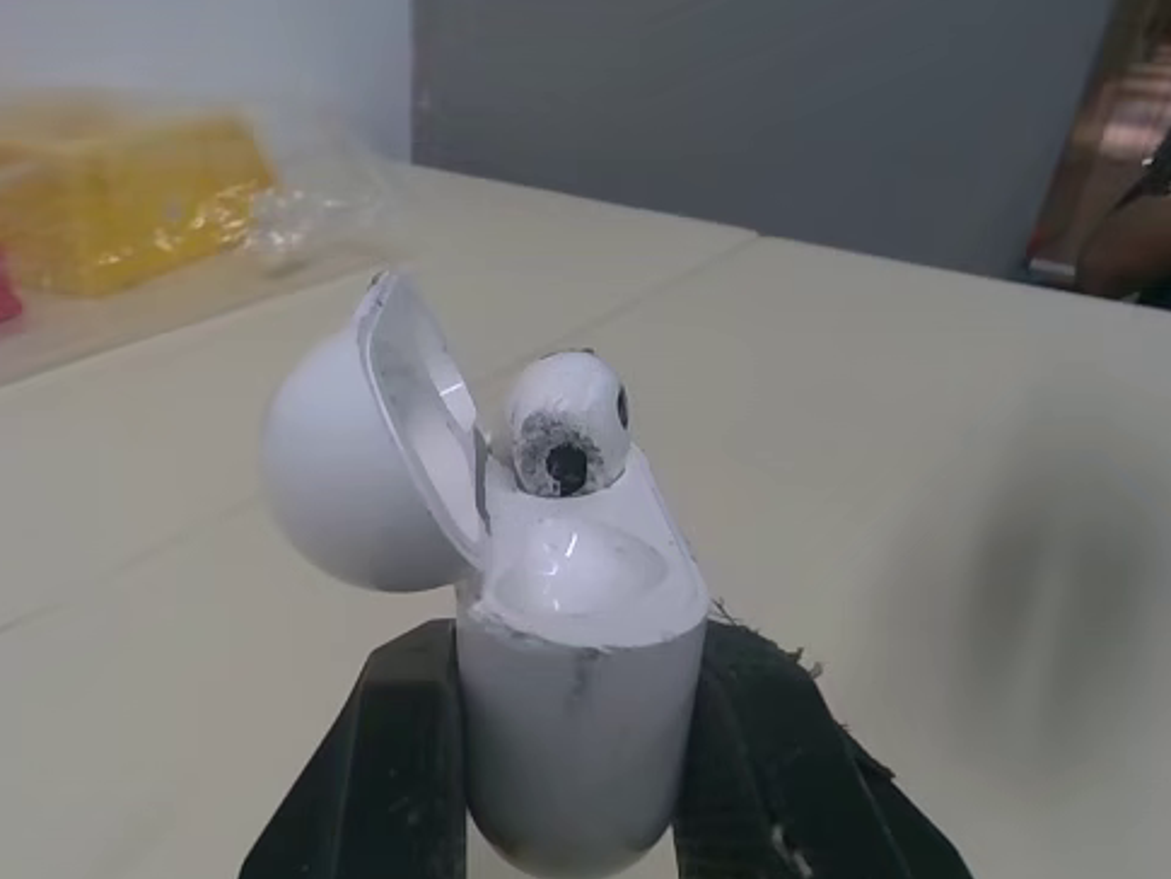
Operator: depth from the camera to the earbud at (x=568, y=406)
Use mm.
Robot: 78 mm
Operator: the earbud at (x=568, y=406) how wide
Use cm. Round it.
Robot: 1 cm
